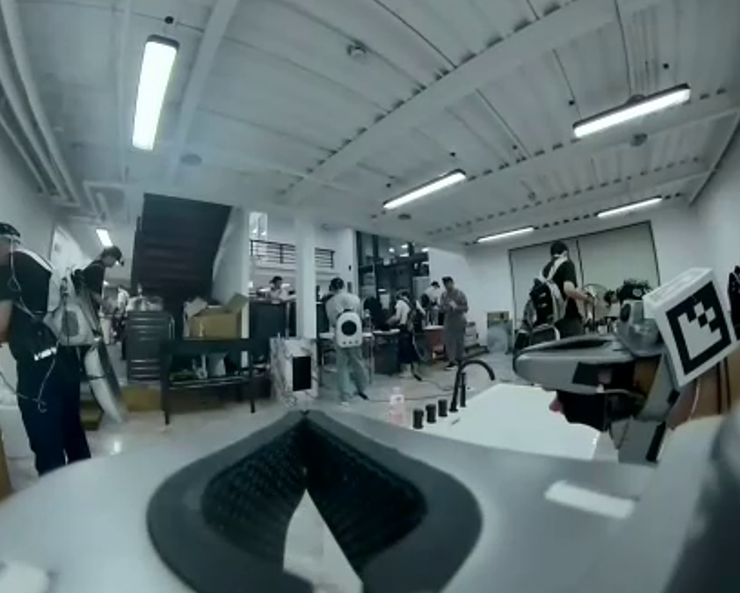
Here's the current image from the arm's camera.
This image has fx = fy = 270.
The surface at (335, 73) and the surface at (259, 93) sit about 0.65 m from each other.
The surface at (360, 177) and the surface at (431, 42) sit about 2.05 m from each other.
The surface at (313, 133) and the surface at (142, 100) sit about 1.63 m from each other.
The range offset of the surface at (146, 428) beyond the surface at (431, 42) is 0.36 m.
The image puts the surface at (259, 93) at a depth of 1.77 m.
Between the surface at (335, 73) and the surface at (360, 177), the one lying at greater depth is the surface at (360, 177).
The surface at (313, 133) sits 2.44 m from the camera.
